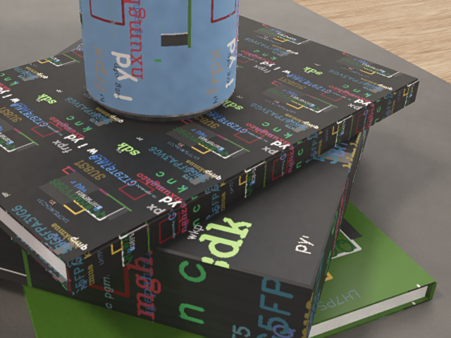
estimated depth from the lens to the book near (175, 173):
22.2 cm
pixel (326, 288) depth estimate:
24.5 cm
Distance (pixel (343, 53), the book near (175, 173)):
14.6 cm
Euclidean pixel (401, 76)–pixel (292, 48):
6.0 cm
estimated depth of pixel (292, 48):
33.0 cm
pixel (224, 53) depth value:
25.0 cm
